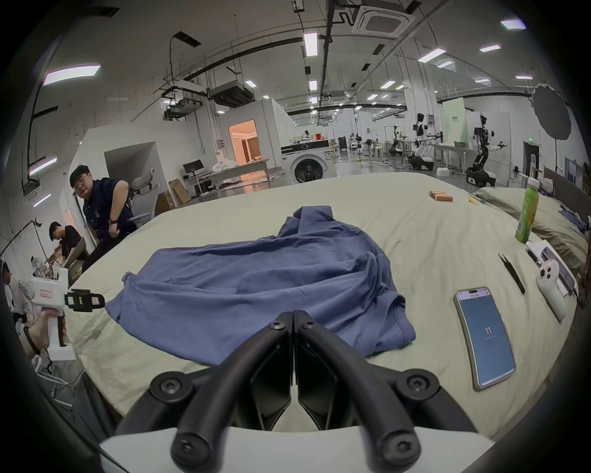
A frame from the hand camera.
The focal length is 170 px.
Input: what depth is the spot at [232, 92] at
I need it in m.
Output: 4.201 m
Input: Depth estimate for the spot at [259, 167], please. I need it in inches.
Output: 80.0 in
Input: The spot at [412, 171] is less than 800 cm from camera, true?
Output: Yes
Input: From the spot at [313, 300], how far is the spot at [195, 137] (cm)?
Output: 761.6 cm
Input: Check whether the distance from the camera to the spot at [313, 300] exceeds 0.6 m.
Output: No
